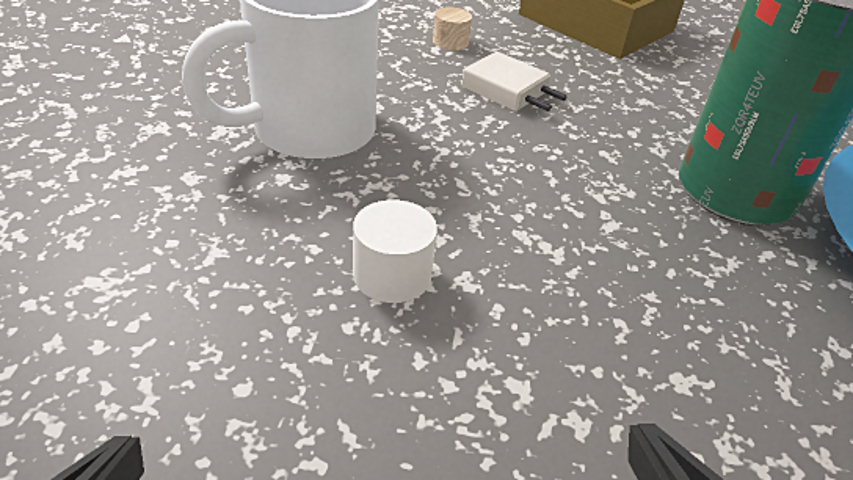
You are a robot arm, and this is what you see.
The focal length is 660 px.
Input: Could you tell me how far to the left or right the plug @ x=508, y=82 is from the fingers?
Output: Right by 58 mm.
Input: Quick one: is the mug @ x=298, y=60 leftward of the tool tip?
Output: Yep.
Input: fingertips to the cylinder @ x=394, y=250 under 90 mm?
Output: Nope.
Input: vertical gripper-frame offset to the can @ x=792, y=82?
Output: Up by 69 mm.
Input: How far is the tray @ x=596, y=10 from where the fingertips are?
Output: Approx. 429 mm.
